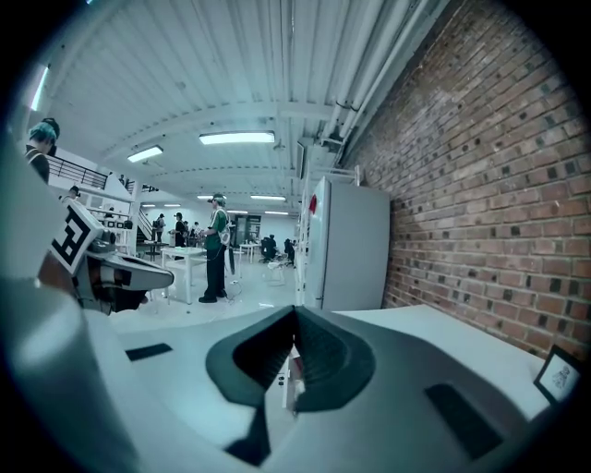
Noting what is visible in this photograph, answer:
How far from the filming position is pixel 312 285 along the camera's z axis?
40.63 inches

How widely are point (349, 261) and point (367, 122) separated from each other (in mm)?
1747

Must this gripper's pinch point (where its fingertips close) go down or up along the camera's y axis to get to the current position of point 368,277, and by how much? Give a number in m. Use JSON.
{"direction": "down", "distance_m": 0.233}

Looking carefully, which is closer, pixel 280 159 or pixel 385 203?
pixel 385 203

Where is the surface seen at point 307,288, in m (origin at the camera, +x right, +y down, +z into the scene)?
(0.083, 0.470, 1.252)

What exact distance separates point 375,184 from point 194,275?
3952 millimetres

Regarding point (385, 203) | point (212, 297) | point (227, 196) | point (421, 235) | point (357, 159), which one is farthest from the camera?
point (227, 196)

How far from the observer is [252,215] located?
13.114ft

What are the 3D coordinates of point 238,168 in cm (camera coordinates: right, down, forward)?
(-159.4, -187.2, 334.9)

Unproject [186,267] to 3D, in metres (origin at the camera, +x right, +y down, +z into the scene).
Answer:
(-1.581, 0.415, 1.657)

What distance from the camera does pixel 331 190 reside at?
0.911 metres

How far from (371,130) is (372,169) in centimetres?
51.3

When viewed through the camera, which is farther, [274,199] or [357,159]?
[274,199]

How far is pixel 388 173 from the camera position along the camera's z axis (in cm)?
105.6

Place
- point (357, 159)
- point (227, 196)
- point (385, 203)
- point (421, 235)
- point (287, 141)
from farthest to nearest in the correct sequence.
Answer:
point (227, 196)
point (287, 141)
point (357, 159)
point (385, 203)
point (421, 235)

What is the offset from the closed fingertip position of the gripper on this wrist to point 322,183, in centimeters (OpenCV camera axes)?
(18.1, -44.2, 83.3)

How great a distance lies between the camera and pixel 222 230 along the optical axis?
2.089m

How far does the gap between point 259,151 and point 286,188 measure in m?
1.403

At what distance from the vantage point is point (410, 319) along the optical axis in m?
0.487

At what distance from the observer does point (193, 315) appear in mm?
1429

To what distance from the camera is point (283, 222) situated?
13.450 ft

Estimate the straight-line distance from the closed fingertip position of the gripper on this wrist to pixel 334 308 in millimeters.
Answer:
946

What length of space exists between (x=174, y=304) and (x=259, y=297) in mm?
1394

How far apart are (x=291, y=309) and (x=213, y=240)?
235.0 centimetres

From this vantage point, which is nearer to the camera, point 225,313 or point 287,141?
point 225,313

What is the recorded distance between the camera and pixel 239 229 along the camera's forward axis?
154.78 inches

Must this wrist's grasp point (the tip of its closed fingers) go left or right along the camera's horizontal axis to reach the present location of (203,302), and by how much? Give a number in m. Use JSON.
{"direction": "left", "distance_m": 1.463}
